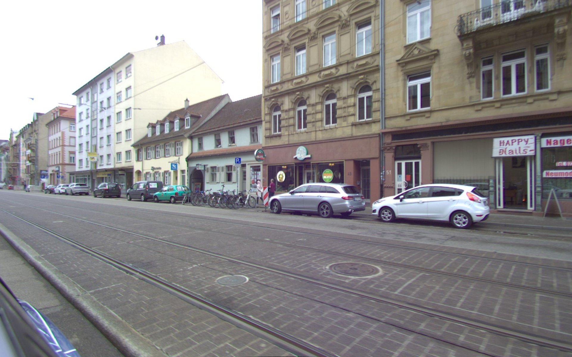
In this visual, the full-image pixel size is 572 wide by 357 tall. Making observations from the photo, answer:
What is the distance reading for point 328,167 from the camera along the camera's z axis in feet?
72.3

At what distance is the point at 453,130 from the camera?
14.0 meters

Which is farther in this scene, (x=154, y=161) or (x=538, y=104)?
(x=154, y=161)

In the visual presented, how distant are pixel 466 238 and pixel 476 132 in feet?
25.2

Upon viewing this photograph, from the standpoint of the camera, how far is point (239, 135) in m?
25.2

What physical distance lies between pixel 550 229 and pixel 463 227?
2.62 metres

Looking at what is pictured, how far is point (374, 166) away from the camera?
16.4m

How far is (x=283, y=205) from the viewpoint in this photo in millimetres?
14243

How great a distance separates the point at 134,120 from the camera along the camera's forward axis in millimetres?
38920

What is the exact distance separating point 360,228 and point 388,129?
8.13 m

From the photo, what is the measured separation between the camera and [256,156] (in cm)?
2141

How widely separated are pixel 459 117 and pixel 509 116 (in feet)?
6.42

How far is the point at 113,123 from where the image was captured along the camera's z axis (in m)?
43.3

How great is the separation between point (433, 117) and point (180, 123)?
27.0 m

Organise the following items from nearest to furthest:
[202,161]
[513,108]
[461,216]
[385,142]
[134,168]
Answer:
[461,216], [513,108], [385,142], [202,161], [134,168]

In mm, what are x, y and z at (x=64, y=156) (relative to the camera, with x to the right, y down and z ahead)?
(-46444, -4493, 63662)

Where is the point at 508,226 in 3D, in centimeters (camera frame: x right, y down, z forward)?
(766, 162, 1003)

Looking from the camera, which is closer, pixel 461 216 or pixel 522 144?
pixel 461 216

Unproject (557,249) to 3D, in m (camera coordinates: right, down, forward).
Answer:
(5.88, 1.50, 6.34)

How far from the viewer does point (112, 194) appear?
32610 millimetres

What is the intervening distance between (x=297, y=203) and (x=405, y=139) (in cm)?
673

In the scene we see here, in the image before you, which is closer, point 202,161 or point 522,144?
point 522,144

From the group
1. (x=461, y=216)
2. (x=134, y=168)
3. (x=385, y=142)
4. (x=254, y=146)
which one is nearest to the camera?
(x=461, y=216)
